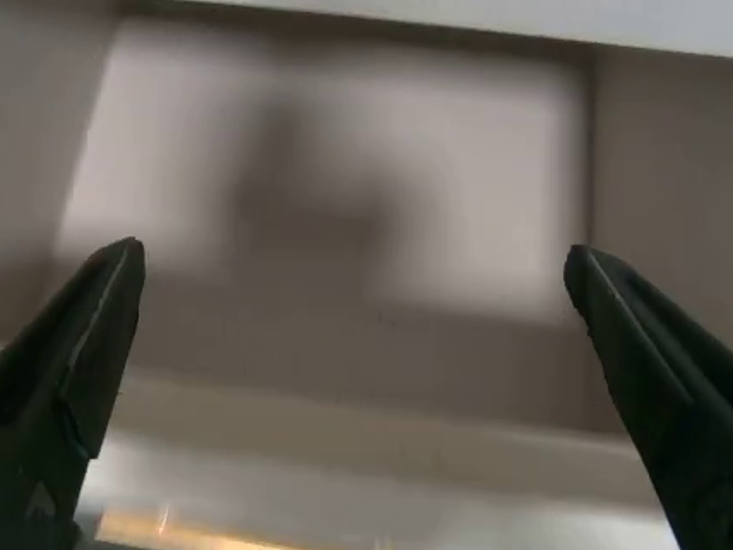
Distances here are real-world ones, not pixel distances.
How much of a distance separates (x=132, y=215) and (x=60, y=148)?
0.056 meters

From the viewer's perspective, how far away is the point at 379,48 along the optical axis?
1.118ft

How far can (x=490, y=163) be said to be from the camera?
331 millimetres

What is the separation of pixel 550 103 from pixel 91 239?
28.6 cm

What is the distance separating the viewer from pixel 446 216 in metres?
0.326

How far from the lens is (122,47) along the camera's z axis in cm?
34.4

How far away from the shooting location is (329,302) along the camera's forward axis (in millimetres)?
315

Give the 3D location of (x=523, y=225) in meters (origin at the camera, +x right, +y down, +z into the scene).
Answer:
(0.088, -0.028, 0.326)

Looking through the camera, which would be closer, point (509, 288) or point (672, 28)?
point (672, 28)

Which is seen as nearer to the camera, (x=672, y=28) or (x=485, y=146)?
(x=672, y=28)

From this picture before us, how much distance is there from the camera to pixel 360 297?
31.6 cm

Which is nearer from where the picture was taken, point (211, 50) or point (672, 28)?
point (672, 28)

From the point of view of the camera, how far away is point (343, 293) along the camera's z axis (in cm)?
31.6

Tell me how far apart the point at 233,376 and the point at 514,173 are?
0.198 meters

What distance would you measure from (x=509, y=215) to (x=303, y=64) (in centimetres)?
15.2

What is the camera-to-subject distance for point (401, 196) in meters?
0.327

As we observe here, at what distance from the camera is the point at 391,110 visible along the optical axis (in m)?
0.336

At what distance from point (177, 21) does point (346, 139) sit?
13.7 centimetres

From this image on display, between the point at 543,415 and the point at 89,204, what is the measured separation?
0.292m

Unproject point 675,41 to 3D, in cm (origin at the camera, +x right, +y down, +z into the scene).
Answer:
(9.7, -7.4, 18.4)

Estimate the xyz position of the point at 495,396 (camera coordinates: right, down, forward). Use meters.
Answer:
(0.070, 0.066, 0.314)
